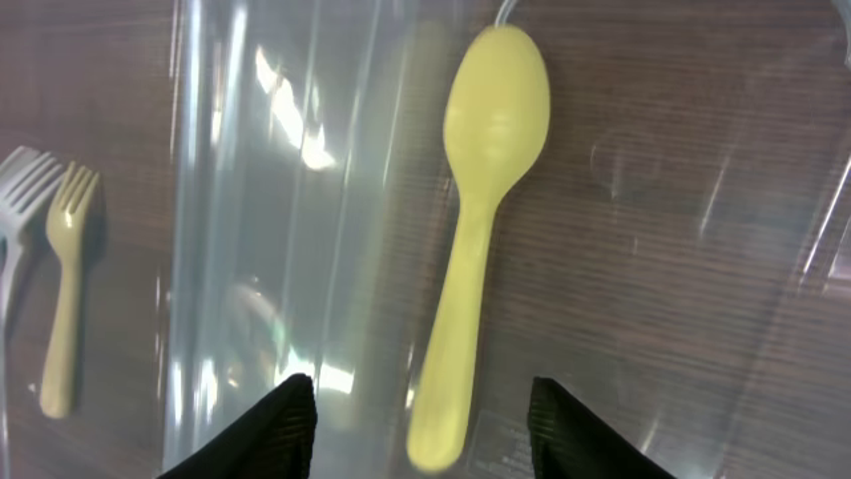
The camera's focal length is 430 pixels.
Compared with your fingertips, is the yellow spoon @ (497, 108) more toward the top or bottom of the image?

top

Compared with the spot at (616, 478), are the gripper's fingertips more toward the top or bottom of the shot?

top

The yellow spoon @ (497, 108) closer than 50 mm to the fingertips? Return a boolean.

false

